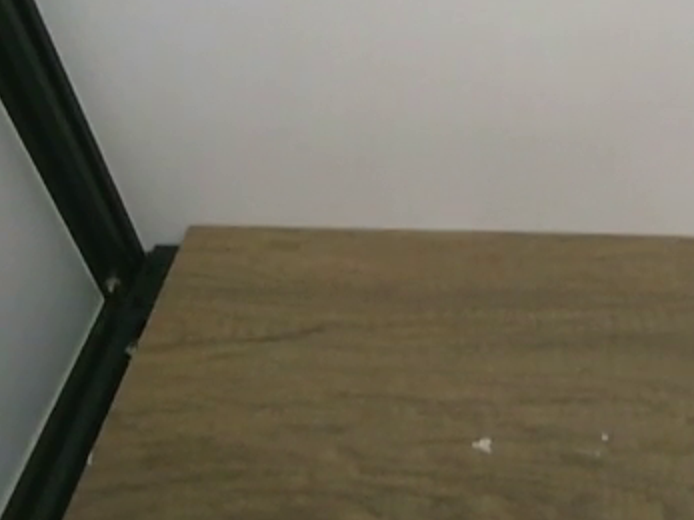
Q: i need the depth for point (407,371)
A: I'd say 0.445 m.
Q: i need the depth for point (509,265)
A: I'd say 0.493 m.
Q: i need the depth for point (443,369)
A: I'd say 0.442 m.
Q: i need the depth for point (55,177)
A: I'd say 0.505 m.
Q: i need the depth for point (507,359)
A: I'd say 0.441 m.
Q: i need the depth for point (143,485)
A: I'd say 0.415 m.
